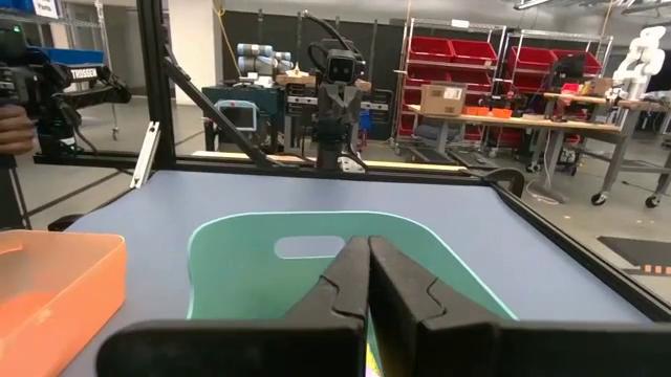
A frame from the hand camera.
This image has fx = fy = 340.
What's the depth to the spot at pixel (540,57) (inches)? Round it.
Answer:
160 inches
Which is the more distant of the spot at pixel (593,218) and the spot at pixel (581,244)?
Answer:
The spot at pixel (593,218)
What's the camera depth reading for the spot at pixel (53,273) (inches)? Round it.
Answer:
13 inches
